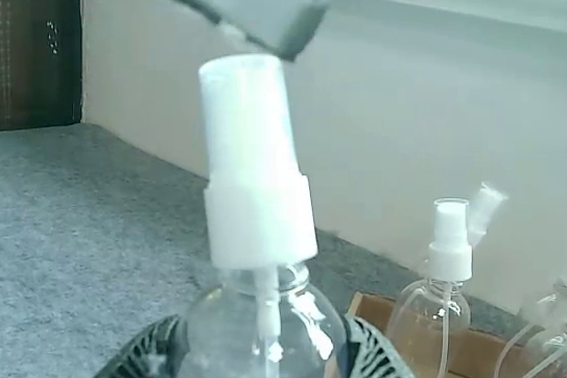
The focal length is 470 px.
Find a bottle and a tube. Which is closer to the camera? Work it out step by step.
Bottle: at (429, 321), depth ~ 26.4 cm
Tube: at (527, 328), depth ~ 29.6 cm
Compare the depths: 26.4 < 29.6
Answer: bottle
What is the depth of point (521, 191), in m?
0.417
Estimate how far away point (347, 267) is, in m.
0.467
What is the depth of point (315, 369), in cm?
9.9
